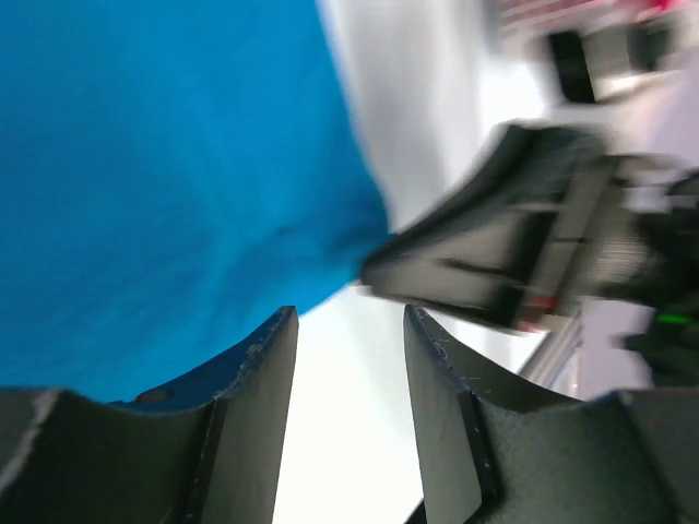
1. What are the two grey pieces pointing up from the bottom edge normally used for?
Gripping and holding objects
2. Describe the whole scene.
A large piece of blue cloth lies on a white surface on the left. A blurry dark grey gripper reaches in from the right to the edge of the cloth, and two more gripper fingers are at the bottom. The background at the upper right is too blurry to make out clearly.
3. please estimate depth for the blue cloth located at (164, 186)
17.4 cm
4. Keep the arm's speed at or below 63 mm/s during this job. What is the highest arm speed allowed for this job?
63 mm/s
